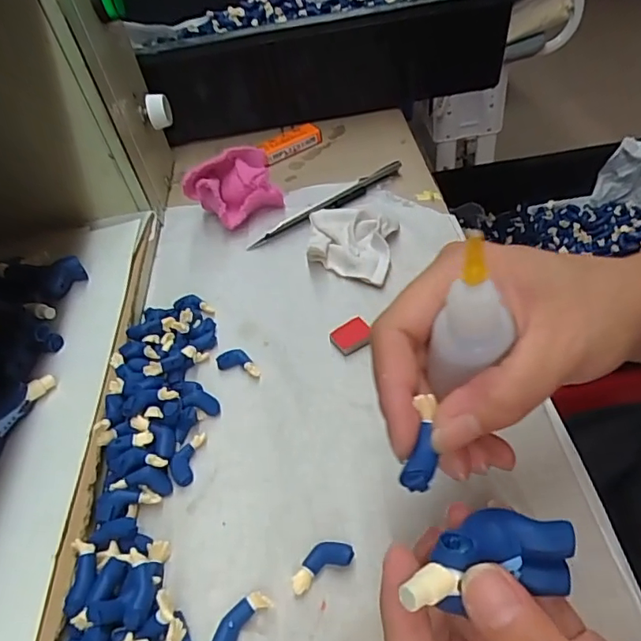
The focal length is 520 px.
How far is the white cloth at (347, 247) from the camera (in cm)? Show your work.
Endpoints: (310, 230), (390, 253)
True size ~ 5.7 cm
Size in pixels = sqrt((390 - 310)**2 + (253 - 230)**2) = 83 px
Depth = focal length * true size / size in pixels = 520 * 5.7 / 83 = 35.7 cm
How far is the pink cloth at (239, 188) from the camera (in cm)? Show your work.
Endpoints: (186, 196), (266, 157)
True size ~ 6.9 cm
Size in pixels = sqrt((266 - 186)**2 + (196 - 157)**2) = 89 px
Depth = focal length * true size / size in pixels = 520 * 6.9 / 89 = 40.3 cm
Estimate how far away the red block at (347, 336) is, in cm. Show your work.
Endpoints: (334, 347), (369, 325)
True size ~ 2.4 cm
Size in pixels = sqrt((369 - 334)**2 + (347 - 325)**2) = 41 px
Depth = focal length * true size / size in pixels = 520 * 2.4 / 41 = 30.4 cm
